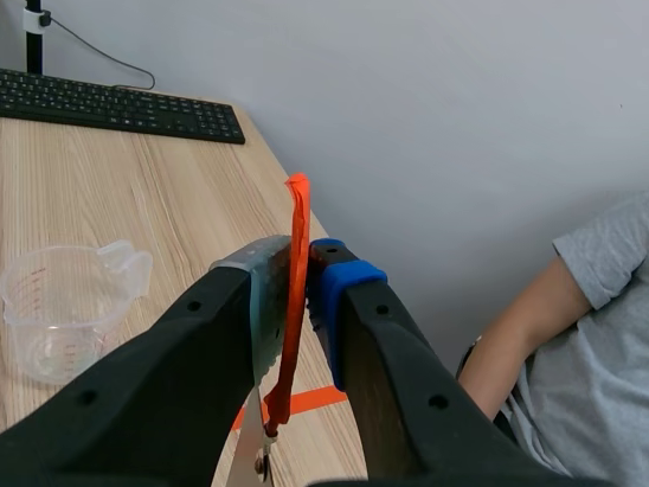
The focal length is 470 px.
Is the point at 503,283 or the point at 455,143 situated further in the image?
the point at 503,283

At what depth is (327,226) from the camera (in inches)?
40.12

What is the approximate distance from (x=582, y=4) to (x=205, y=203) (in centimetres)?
65.0

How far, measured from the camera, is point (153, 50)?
923 millimetres

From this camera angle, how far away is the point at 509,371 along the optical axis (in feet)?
2.391

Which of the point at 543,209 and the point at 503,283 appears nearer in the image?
the point at 543,209

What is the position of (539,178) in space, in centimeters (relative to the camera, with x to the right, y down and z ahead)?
(40.1, -12.2, 84.6)

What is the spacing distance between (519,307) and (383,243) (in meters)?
0.332

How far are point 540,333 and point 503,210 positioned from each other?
263 millimetres

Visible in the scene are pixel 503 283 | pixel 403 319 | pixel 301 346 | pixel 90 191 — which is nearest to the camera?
pixel 403 319

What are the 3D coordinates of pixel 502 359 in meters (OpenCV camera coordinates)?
(0.288, 0.188, 0.735)

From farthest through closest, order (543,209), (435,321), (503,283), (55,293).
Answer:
(435,321) > (503,283) > (543,209) > (55,293)

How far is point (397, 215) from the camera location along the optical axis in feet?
3.152

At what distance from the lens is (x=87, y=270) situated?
41.3 cm

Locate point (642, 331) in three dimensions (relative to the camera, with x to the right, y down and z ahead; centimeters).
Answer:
(44.6, 12.3, 62.4)

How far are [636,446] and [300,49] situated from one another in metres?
0.816

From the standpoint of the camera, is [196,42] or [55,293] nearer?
[55,293]

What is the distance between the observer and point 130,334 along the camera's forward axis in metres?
0.455

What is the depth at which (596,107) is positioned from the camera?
760 mm

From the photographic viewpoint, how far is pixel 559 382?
0.685 m

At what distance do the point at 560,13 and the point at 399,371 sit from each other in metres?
0.828

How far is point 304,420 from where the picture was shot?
446 mm

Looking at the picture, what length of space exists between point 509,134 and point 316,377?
0.584 m
